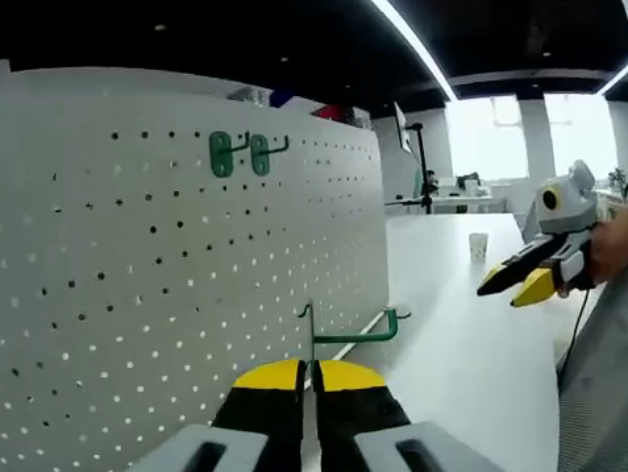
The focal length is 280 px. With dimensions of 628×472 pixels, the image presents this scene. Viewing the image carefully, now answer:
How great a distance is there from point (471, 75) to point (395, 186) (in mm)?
2671

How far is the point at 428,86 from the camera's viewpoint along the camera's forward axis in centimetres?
425.9

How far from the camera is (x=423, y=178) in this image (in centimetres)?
220.6

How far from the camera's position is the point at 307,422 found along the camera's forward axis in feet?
0.944

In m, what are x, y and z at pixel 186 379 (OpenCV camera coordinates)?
(-0.118, 0.135, 0.216)

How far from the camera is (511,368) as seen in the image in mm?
300

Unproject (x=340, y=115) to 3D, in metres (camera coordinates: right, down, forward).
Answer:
(0.507, -2.253, 4.876)

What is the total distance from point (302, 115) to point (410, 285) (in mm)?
535

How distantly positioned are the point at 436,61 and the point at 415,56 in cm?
31.6

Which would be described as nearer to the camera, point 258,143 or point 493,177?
point 258,143

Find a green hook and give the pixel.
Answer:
[349,339]

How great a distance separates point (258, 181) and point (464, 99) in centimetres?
596.6

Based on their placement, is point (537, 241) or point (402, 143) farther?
point (402, 143)

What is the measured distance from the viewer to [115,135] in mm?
162

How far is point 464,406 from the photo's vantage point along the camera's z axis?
0.866 ft

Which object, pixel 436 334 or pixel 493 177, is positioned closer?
pixel 436 334

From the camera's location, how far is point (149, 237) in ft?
0.635

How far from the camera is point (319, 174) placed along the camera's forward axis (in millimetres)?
370

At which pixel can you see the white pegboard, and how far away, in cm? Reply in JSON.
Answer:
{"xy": [129, 290], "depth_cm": 18.0}
